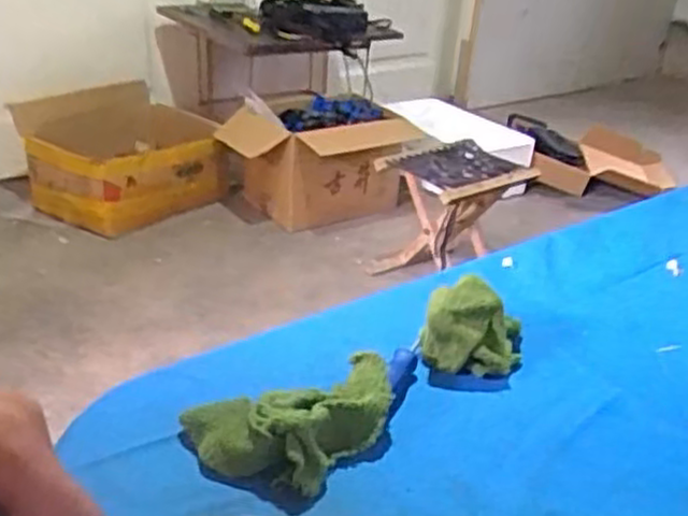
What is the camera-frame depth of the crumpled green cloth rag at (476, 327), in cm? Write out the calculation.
Opposite edges: (471, 274), (471, 376)
Actual size across the view ≈ 7.6 cm
Size in the image = 376 - 274 = 102 px
Focal length ≈ 800 px
Distance = focal length × actual size / size in the image = 800 × 7.6 / 102 = 59.6 cm
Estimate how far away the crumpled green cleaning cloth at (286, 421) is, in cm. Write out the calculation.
Opposite edges: (198, 463), (393, 397)
Actual size across the view ≈ 12.7 cm
Size in the image = √((393 - 198)² + (463 - 397)²) = 206 px
Distance = focal length × actual size / size in the image = 800 × 12.7 / 206 = 49.3 cm
